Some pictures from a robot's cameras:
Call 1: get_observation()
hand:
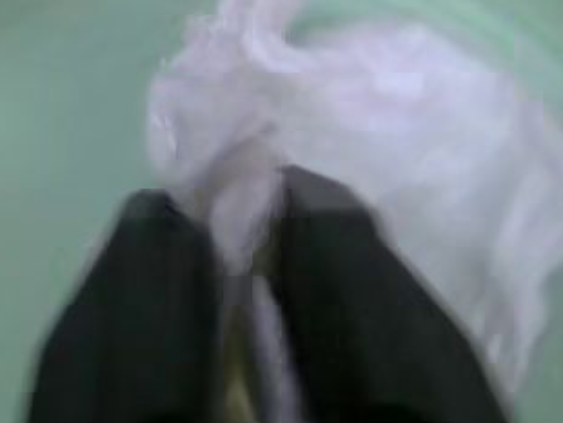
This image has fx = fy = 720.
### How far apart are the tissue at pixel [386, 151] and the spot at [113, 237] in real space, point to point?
2.6 inches.

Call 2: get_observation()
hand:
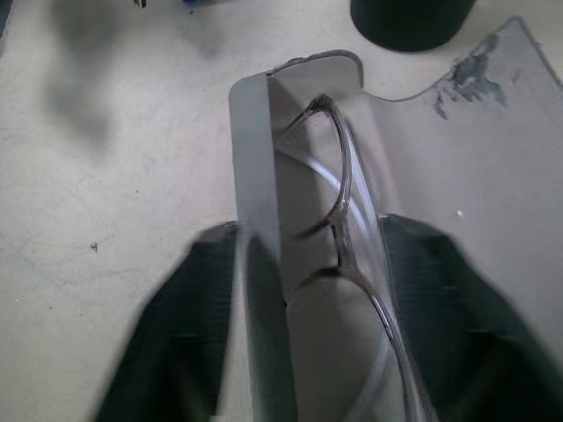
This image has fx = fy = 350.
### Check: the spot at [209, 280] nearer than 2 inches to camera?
No.

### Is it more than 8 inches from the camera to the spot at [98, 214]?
No.

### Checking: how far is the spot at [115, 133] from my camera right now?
6.7 inches.

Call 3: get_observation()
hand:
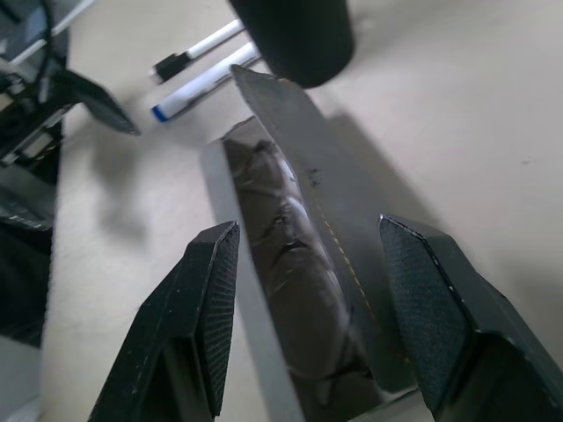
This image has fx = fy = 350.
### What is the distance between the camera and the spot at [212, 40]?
11.8 inches.

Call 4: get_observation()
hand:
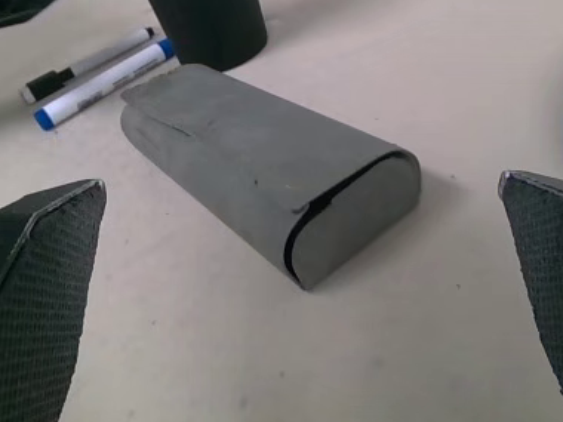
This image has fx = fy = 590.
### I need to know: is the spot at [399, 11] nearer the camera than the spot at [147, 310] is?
No.

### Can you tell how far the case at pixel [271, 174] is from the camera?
8.3 inches.

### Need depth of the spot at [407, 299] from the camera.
7.5 inches.

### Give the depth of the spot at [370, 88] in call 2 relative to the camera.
6.6 inches.

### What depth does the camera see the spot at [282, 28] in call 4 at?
15.2 inches.

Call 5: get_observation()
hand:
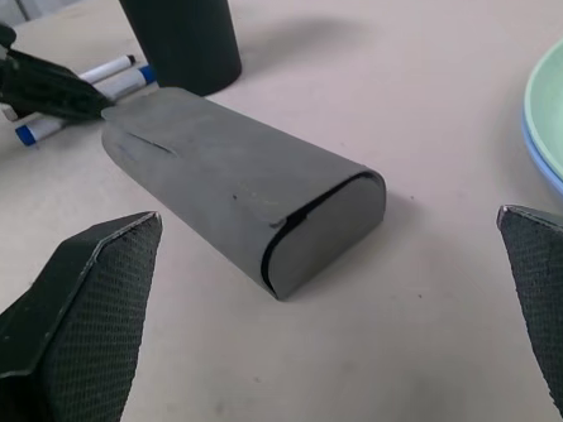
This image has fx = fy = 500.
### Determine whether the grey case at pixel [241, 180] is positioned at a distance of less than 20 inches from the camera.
Yes.

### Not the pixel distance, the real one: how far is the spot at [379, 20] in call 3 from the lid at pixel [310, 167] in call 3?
6.0 inches.

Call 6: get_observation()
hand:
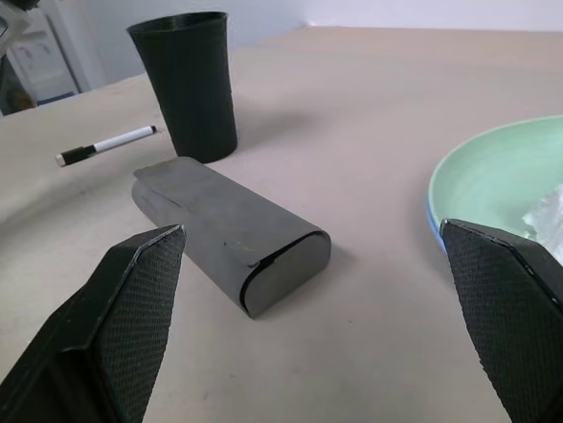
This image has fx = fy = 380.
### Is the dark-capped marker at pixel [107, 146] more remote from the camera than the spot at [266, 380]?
Yes.

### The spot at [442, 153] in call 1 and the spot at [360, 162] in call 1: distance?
0.8 inches.

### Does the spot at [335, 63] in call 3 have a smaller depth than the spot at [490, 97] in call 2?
No.

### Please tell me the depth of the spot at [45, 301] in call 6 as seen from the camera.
9.1 inches.

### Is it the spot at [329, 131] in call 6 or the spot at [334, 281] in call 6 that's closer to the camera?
The spot at [334, 281] in call 6.

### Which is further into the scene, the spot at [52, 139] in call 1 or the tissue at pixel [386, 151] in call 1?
The spot at [52, 139] in call 1.

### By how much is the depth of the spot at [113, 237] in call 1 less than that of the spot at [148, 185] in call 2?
3.3 inches.

